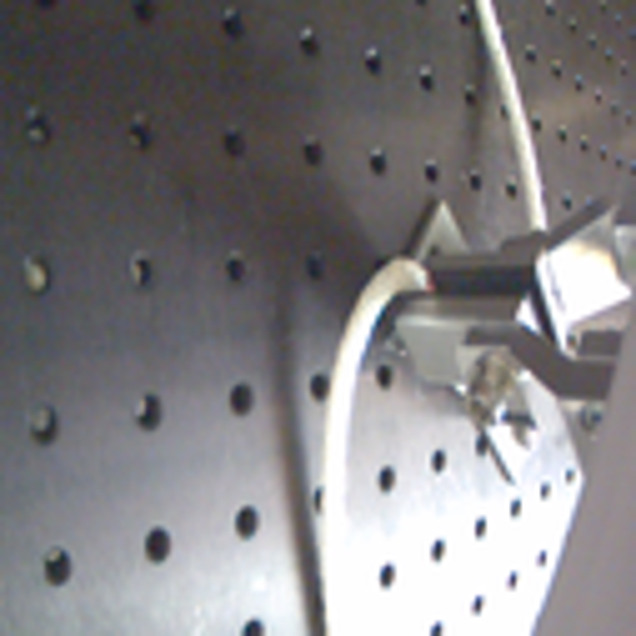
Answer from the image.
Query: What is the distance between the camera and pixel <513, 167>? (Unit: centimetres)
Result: 20.6 cm.
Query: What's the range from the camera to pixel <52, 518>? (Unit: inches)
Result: 4.1 in.
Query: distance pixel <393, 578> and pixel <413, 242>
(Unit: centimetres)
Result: 8.4 cm.
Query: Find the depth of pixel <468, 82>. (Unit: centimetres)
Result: 19.0 cm.
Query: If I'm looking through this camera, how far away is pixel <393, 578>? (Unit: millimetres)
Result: 166 mm.
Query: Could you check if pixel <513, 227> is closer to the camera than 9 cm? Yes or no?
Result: No.
